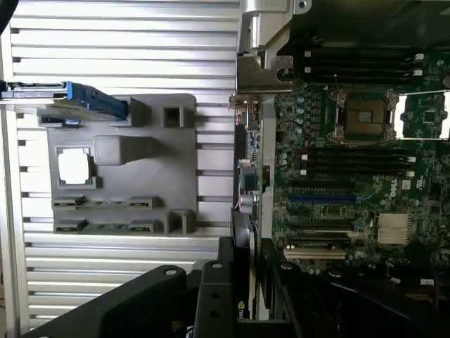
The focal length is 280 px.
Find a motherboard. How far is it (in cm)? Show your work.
Position in the image: (361, 195)
Edges: (361, 50), (361, 264)
Span in pixels = 264 - 50 = 214 px
True span ≈ 30.4 cm
Depth = focal length × true span / span in pixels = 280 × 30.4 / 214 = 39.8 cm
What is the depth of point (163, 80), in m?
0.40
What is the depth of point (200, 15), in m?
0.39
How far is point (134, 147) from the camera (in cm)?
32.3
